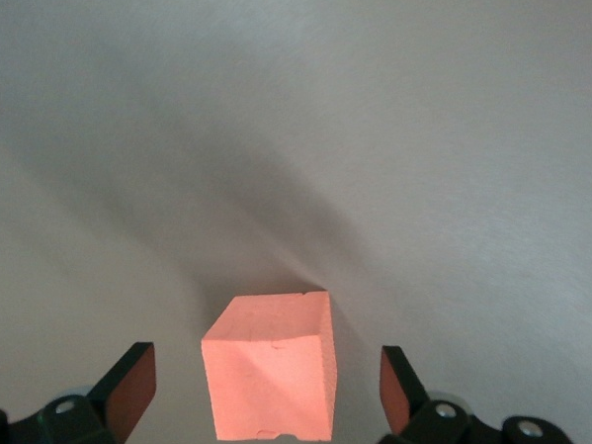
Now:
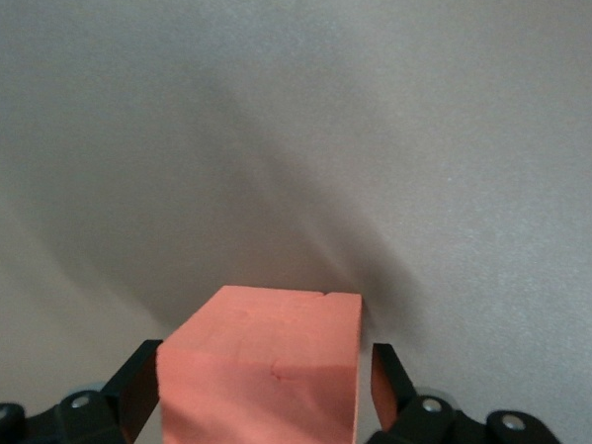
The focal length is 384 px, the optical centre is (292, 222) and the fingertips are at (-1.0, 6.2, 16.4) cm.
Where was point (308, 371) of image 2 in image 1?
[293, 341]
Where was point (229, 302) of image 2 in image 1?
[240, 307]
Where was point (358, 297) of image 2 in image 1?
[326, 293]
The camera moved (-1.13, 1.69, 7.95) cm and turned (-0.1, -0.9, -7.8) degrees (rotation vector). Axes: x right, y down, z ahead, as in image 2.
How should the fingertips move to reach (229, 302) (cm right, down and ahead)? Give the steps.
Same point in image 1: (240, 307)
Lens distortion: small
With the camera's turn undone = (240, 307) rotated by (0.1, 0.9, 7.8) degrees = (235, 299)
Disparity in x = 235 − 229 = 6 px, too small to triangulate
Estimated depth ≈ 15.0 cm
Right of the camera = (x − centre x) × depth ÷ focal length = (229 − 292) × 15.0 ÷ 384 = -2.5 cm
Down from the camera = (y − centre y) × depth ÷ focal length = (302 − 222) × 15.0 ÷ 384 = 3.1 cm
From the fingertips = (right, down, depth) − fingertips = (-2.5, 3.1, 15.0) − (-1.0, 6.2, 16.4) = (-1.5, -3.1, -1.4) cm
Between the fingers? no
